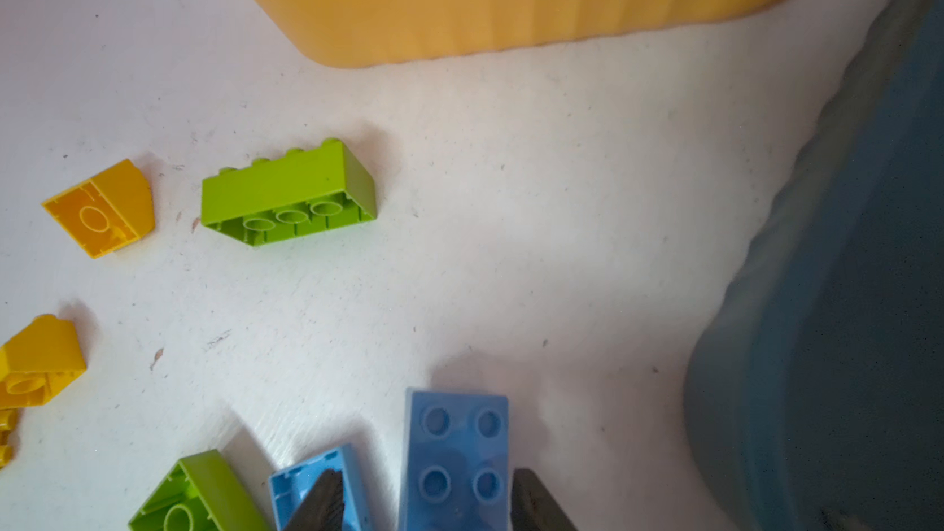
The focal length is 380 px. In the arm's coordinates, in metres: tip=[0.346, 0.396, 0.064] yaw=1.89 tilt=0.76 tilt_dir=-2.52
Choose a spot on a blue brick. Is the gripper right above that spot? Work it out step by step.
Blue brick: pixel (455, 499)
Going straight down, the gripper lands at: (433, 473)
Offset right in the image ≈ 0.006 m
Offset up in the image ≈ -0.007 m
Image right, in the arm's axes = (cos(yaw), sin(yaw)) = (cos(1.89), sin(1.89)) = (-0.314, 0.949)
Image up, in the arm's axes = (-sin(yaw), cos(yaw)) = (-0.949, -0.314)
Move = offset right × image right + offset up × image up = 0.006 × (-0.314, 0.949) + (-0.007) × (-0.949, -0.314) = (0.005, 0.008) m
Goal = tip + move = (0.346, 0.396) + (0.005, 0.008) = (0.351, 0.404) m
Length of the move = √(0.005² + 0.008²) = 0.009 m
Lined up (within 0.02 m)? 0.009 < 0.02, so yes
